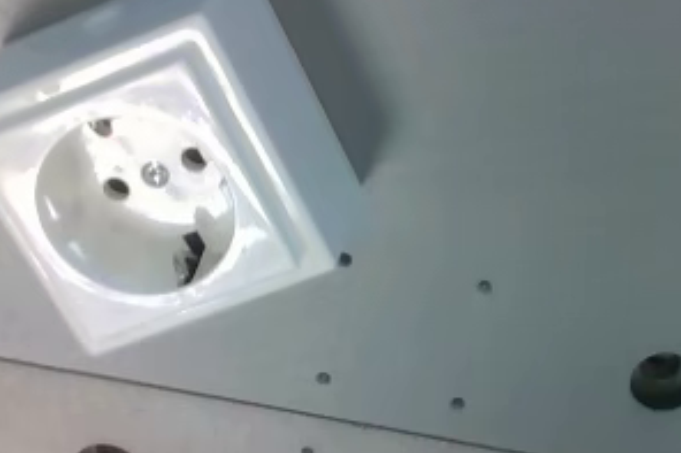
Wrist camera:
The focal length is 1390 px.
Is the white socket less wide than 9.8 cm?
Yes
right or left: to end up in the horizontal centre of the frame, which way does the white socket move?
Right
